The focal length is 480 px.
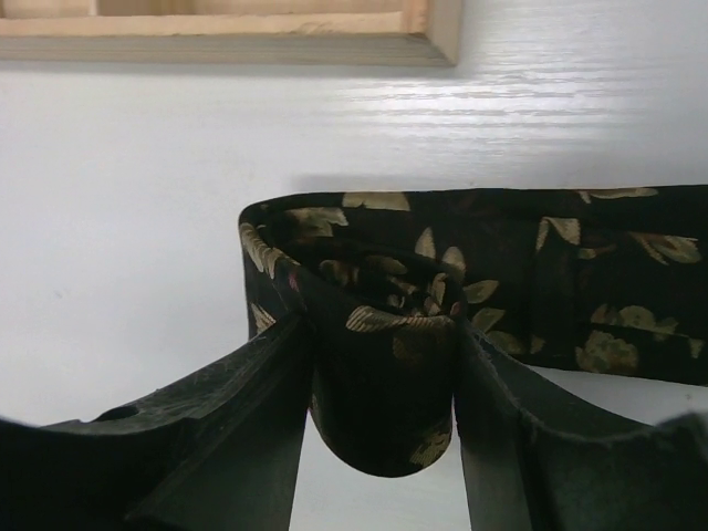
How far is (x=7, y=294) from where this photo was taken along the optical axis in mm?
293

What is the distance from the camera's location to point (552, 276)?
0.508 ft

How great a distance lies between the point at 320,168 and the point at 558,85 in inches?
3.75

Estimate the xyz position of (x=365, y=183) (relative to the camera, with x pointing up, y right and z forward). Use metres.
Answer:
(0.033, 0.005, 0.193)

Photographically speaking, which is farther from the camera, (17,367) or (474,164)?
(17,367)

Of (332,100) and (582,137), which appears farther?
(332,100)

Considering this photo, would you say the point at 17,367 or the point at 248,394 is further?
the point at 17,367

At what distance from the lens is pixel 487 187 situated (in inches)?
6.86

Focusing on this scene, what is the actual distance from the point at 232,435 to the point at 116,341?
0.701 feet

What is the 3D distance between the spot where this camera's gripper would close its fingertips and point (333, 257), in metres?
0.040

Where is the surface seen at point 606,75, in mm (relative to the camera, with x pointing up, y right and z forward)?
(63, 84, 153)

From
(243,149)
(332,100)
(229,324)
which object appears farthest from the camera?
(229,324)

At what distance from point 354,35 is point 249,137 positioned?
3.38 inches

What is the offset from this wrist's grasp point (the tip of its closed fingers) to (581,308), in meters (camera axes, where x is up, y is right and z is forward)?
(0.004, 0.069, 0.007)

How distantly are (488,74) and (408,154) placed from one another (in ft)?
0.132

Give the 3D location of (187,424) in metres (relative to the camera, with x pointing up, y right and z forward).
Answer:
(-0.022, -0.023, 0.068)

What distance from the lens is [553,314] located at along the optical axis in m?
0.158

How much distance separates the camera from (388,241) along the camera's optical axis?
180 millimetres

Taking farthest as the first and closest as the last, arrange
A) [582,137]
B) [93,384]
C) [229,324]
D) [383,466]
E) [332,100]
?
[93,384], [229,324], [332,100], [582,137], [383,466]

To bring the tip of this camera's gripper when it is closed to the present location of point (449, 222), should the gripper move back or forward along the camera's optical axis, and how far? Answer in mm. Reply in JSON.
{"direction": "forward", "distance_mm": 22}

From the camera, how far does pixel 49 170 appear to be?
25.9 cm

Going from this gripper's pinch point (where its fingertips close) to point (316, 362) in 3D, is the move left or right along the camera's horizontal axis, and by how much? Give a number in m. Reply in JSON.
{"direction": "left", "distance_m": 0.019}

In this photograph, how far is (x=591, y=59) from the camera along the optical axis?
153mm

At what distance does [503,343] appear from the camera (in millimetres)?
173

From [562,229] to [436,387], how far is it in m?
0.069

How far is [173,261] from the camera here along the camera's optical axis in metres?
0.240
